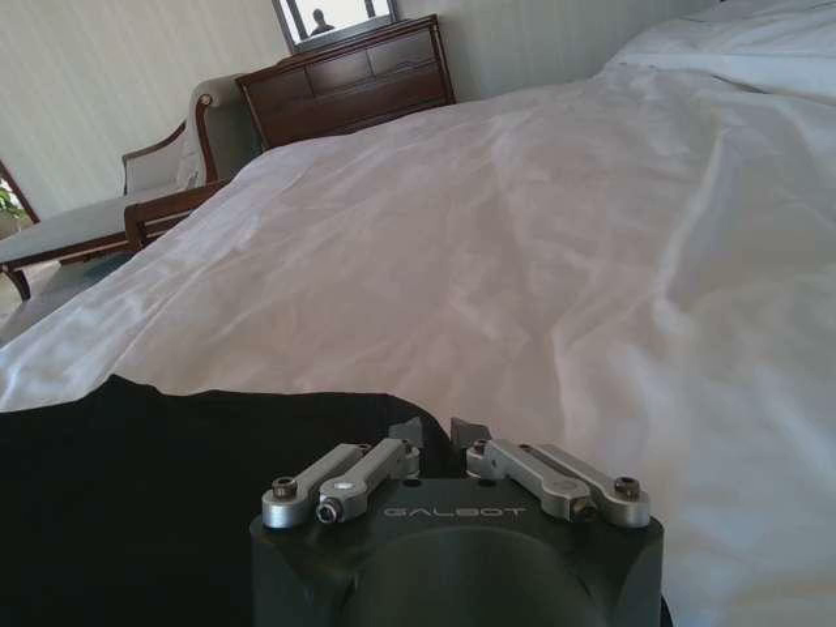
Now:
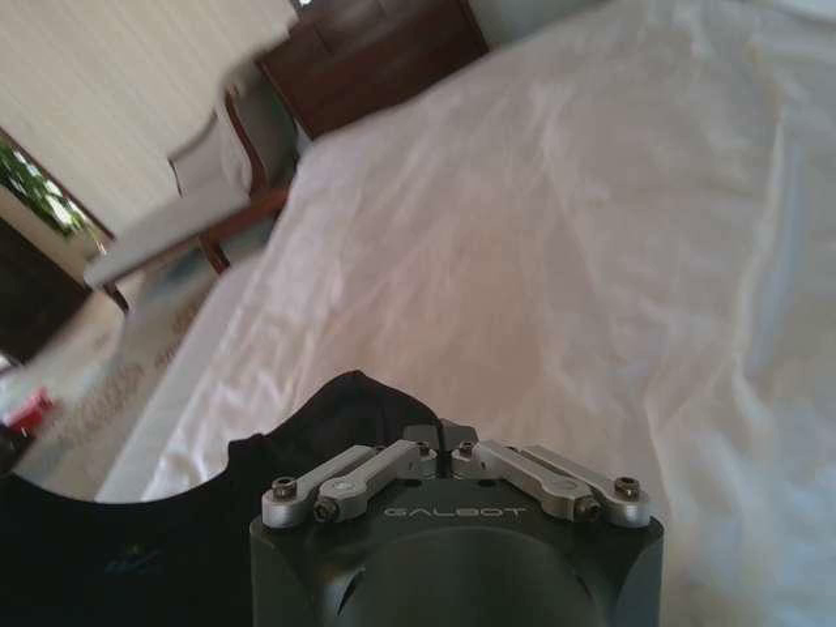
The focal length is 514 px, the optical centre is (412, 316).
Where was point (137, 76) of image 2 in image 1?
[114, 69]
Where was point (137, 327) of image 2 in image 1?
[34, 313]
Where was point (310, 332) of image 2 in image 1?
[202, 266]
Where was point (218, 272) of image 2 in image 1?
[135, 253]
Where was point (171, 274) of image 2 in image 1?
[91, 271]
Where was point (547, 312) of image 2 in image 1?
[464, 257]
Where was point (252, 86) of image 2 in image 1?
[227, 101]
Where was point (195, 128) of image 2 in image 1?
[161, 138]
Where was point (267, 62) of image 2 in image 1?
[248, 83]
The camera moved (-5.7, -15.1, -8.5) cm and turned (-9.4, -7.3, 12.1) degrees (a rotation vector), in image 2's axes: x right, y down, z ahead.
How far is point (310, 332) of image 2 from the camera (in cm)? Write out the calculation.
Match in image 1: (202, 266)
Lens distortion: small
Corrected for the turn = (202, 266) rotated by (9.4, 7.3, -12.1) degrees = (257, 221)
Parallax in y = 221 - 332 = -111 px
Pixels from centre = 221 - 316 = -95 px
Depth = (focal length * move down - pixels from centre * move ahead) / parallax = (514 * (-15.1) - (-95) * (-8.5)) / (-111) = (-7761.4 - 807.5) / (-111) = -8568.9 / (-111) = 77.2 cm
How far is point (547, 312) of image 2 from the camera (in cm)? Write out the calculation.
Match in image 1: (464, 257)
Lens distortion: small
Corrected for the turn = (464, 257) rotated by (9.4, 7.3, -12.1) degrees = (510, 150)
Parallax in y = 150 - 312 = -162 px
Pixels from centre = 150 - 316 = -166 px
Depth = (focal length * move down - pixels from centre * move ahead) / parallax = (514 * (-15.1) - (-166) * (-8.5)) / (-162) = (-7761.4 - 1411) / (-162) = -9172.4 / (-162) = 56.6 cm
